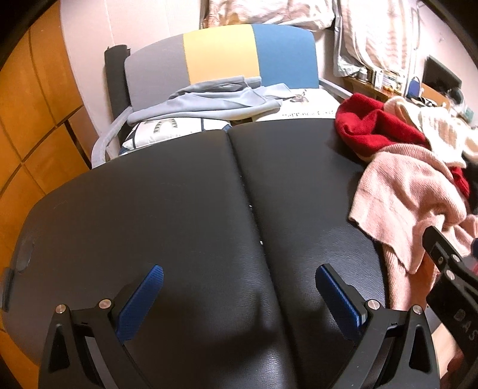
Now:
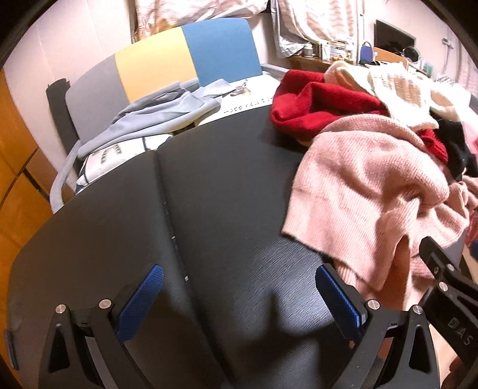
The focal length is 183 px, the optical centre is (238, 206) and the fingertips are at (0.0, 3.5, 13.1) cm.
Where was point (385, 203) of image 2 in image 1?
[420, 215]
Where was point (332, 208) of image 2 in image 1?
[385, 208]
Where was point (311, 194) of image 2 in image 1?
[371, 195]
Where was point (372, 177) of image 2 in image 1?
[414, 193]
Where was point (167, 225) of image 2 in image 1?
[244, 195]
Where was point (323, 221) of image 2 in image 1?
[378, 216]
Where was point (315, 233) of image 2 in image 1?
[371, 224]
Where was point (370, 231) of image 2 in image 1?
[409, 231]
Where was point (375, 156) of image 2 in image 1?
[418, 177]
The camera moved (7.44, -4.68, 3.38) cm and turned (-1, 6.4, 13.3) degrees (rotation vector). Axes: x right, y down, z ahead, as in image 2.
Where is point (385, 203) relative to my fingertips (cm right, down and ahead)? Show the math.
Match in image 1: (420, 215)
Lens distortion: too large to triangulate
Estimated depth ≈ 16.4 cm
Right of the camera ≈ 17.4 cm
Down from the camera ≈ -0.4 cm
Offset = (right, down, depth) - fingertips = (17.4, -0.4, 16.4) - (0.0, 3.5, 13.1) = (17.4, -3.9, 3.3) cm
Between the fingers? no
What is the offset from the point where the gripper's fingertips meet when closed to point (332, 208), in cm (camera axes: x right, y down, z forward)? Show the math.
Match in image 1: (385, 208)
Lens distortion: too large to triangulate
Estimated depth ≈ 18.1 cm
Right of the camera ≈ 10.2 cm
Down from the camera ≈ 0.2 cm
Offset = (right, down, depth) - fingertips = (10.2, 0.2, 18.1) - (0.0, 3.5, 13.1) = (10.2, -3.3, 5.0) cm
Between the fingers? no
